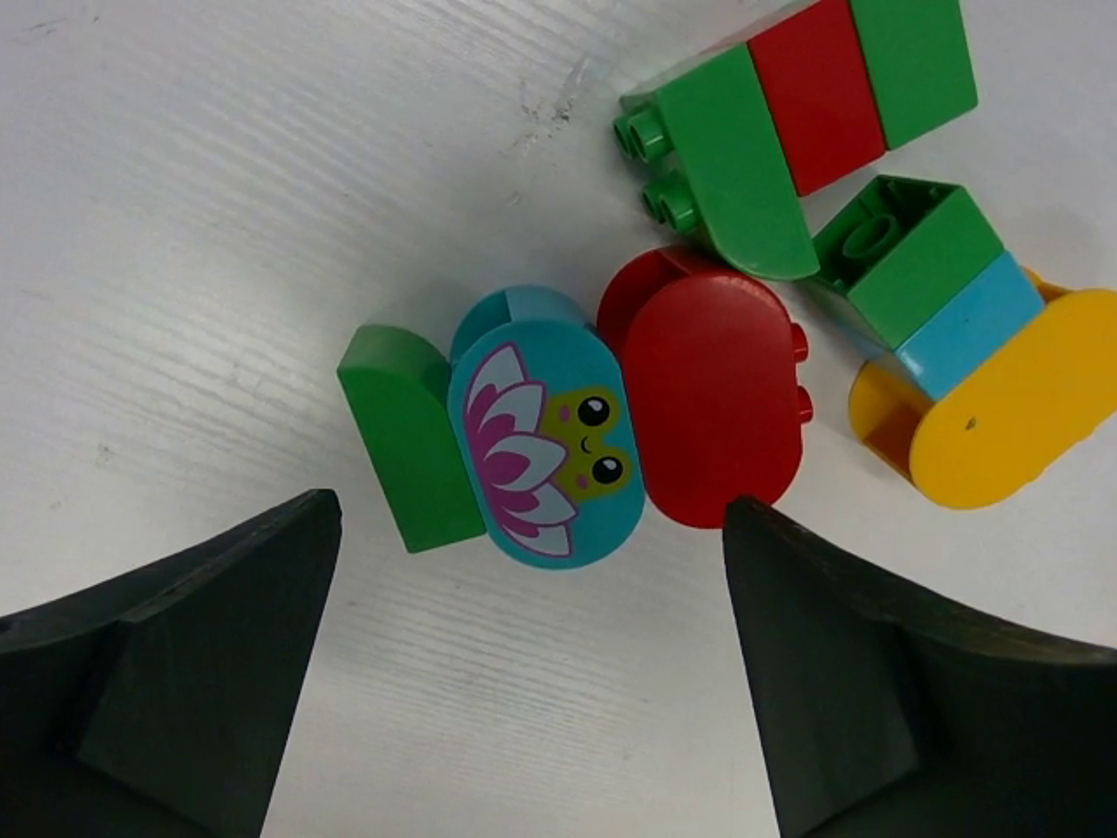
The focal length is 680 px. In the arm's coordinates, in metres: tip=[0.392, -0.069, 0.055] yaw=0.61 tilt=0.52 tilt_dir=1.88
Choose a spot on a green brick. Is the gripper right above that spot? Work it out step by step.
Green brick: at (913, 39)
Where the gripper would land: (524, 497)
Error right in the picture ≈ 0.073 m
Error up in the picture ≈ 0.092 m
Picture right, in the arm's axes = (cos(yaw), sin(yaw)) = (cos(0.61), sin(0.61)) = (0.820, 0.573)
Picture up, in the arm's axes = (-sin(yaw), cos(yaw)) = (-0.573, 0.820)
Move = error right · picture right + error up · picture up = 0.073 · (0.820, 0.573) + 0.092 · (-0.573, 0.820) = (0.007, 0.117) m
Goal = tip + move = (0.392, -0.069) + (0.007, 0.117) = (0.399, 0.048) m
Length of the move = √(0.007² + 0.117²) = 0.117 m
Lined up (within 0.02 m)? 0.117 ≥ 0.02, so no
